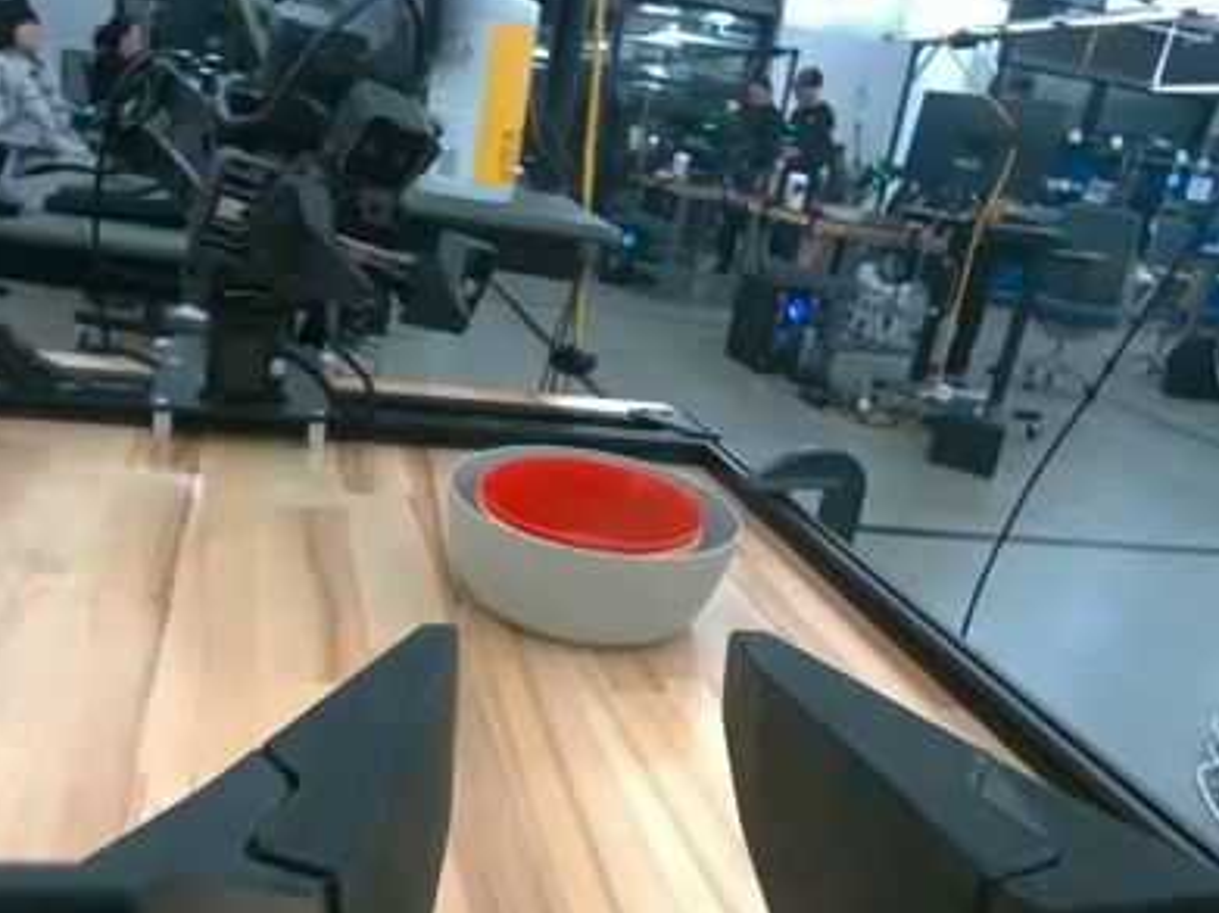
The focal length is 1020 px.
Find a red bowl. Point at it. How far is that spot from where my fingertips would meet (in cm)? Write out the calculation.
Where the fingertips would meet: pixel (615, 664), depth ≈ 10.9 cm
Red bowl: pixel (590, 503), depth ≈ 59.0 cm
Ahead = object depth − fingertip depth = 59.0 − 10.9 = 48.1 cm
Right of the fingertips ≈ 3.2 cm
Down from the fingertips ≈ -1.2 cm
Total distance = √(ahead² + right² + down²) = √(48.1² + 3.2² + (-1.2)²) = 48.2 cm
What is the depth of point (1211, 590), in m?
3.311
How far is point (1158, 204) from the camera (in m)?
5.008
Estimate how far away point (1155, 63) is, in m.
4.837
